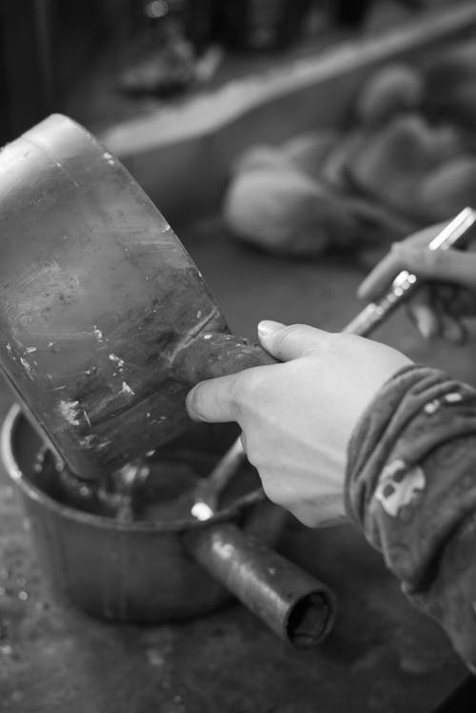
| the metal pipe seen at (267, 584) z distance from camera | 65.4 cm |
| camera-to-spot at pixel (25, 347) distance | 62.0 cm |
| camera range to the spot at pixel (416, 275) | 80.4 cm |
| the spot at pixel (318, 612) depth (from camera) | 66.2 cm |
| the spot at pixel (223, 345) z distance from camera | 63.6 cm |
| line length the metal pipe seen at (267, 584) to the spot at pixel (25, 347) | 16.6 cm |
